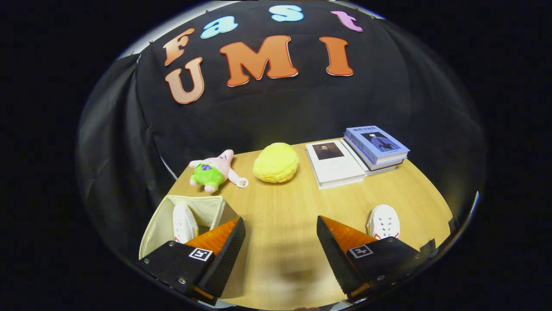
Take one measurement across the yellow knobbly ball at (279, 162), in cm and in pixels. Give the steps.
Physical size ≈ 14.2 cm
Endpoints: (254, 161), (298, 164)
Apparent size = √((298 - 254)² + (164 - 161)²) = 44 px
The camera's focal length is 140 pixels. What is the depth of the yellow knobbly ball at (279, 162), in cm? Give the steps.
Depth = focal length × physical size / apparent size = 140 × 14.2 / 44 = 45.2 cm
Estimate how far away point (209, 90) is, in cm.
58.9
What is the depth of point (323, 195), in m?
0.388
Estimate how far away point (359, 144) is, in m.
0.452
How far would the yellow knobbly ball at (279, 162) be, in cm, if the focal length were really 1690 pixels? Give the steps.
Depth = focal length × physical size / apparent size = 1690 × 14.2 / 44 = 545.4 cm
